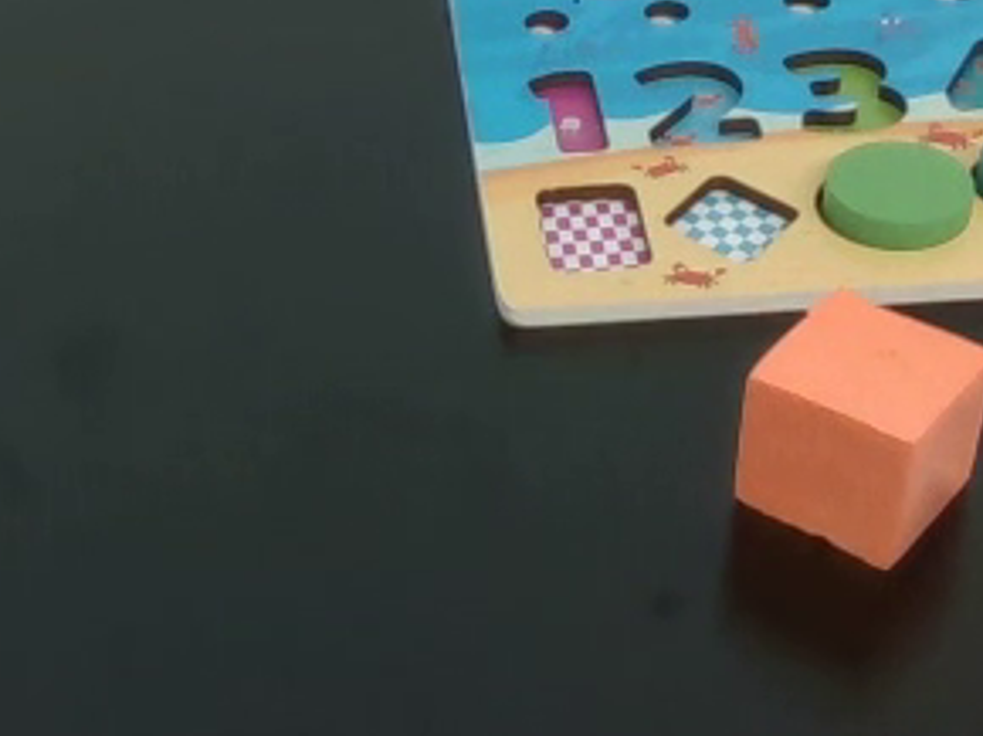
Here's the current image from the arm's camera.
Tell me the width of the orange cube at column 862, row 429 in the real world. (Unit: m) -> approximately 0.048m
